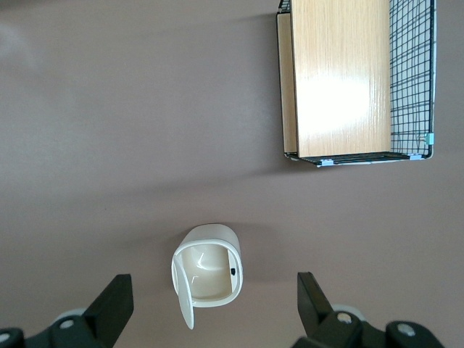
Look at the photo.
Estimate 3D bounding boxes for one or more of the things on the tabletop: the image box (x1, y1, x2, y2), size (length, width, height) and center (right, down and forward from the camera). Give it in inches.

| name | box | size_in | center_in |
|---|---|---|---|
| white plastic container | [172, 224, 243, 329] | [5.2, 5.1, 7.2] | [-1.8, 7.1, 22.3] |

